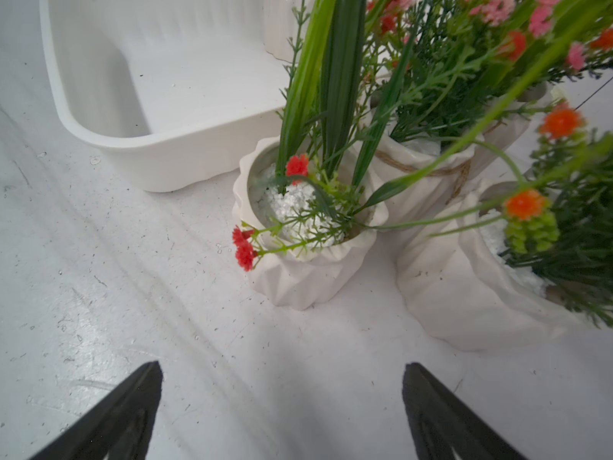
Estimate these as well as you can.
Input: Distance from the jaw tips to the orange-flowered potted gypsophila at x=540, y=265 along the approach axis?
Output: 4 centimeters
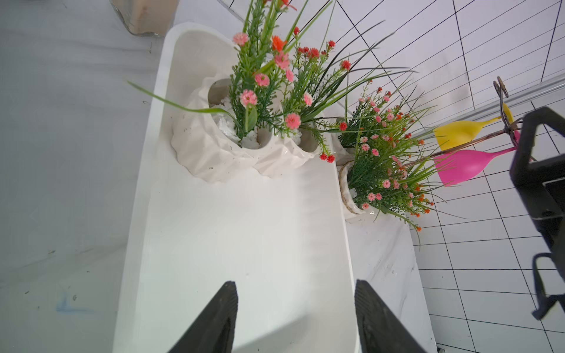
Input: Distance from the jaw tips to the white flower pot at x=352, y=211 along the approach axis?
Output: 20 centimeters
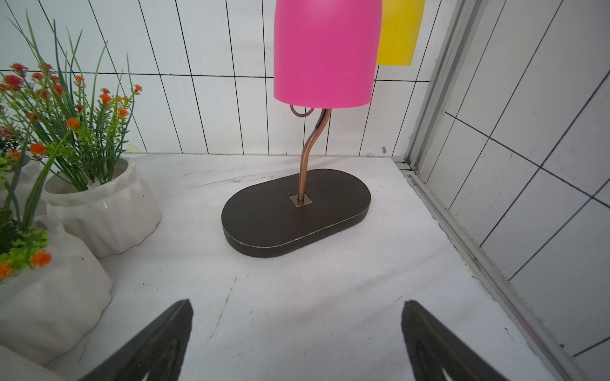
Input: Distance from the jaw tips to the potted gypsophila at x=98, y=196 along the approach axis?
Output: 13 centimeters
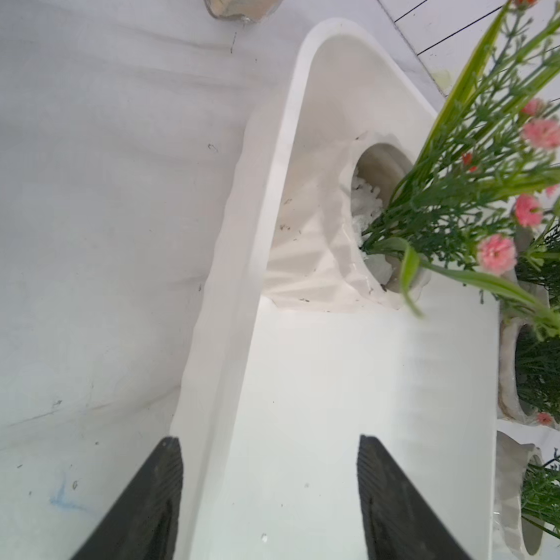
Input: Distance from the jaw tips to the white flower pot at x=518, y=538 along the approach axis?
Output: 7 centimeters
